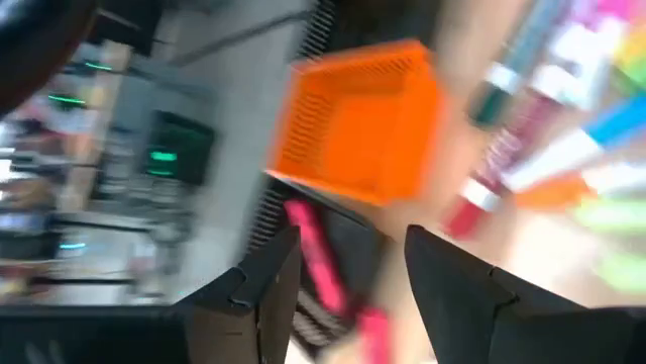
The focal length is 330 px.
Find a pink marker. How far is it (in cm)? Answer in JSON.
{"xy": [315, 248], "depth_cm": 31.0}
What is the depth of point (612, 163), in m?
0.176
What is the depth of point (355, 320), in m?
0.268
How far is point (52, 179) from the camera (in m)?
2.541
